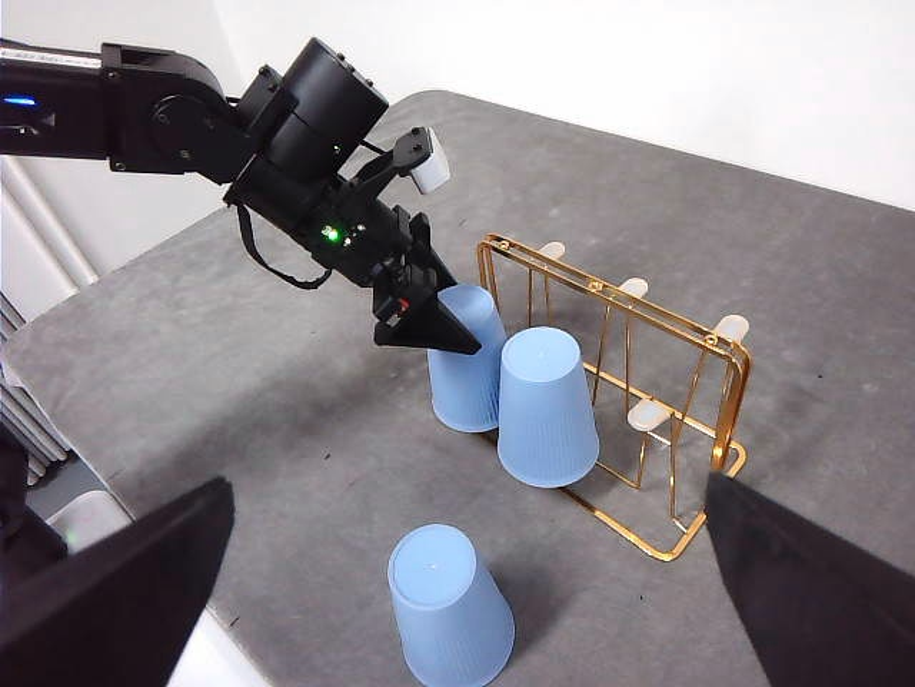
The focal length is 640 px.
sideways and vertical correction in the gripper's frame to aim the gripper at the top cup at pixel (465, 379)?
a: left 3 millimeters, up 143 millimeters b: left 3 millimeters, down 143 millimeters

b

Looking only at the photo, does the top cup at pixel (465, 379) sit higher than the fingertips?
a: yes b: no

a

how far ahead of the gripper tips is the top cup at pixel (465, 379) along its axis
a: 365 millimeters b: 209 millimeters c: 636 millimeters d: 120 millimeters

a

